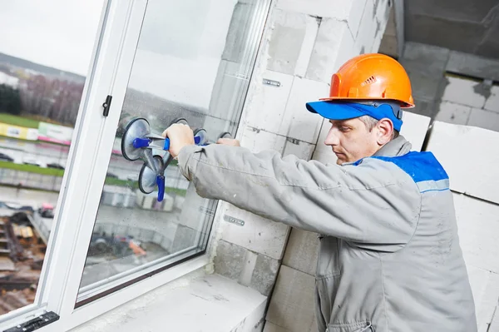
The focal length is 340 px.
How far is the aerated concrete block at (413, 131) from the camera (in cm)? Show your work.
Opposite edges: (421, 115), (412, 150)
Actual size ≈ 17.9 cm
Apparent size = √((421 - 412)² + (150 - 115)²) = 36 px
Depth = focal length × actual size / apparent size = 340 × 17.9 / 36 = 169.1 cm
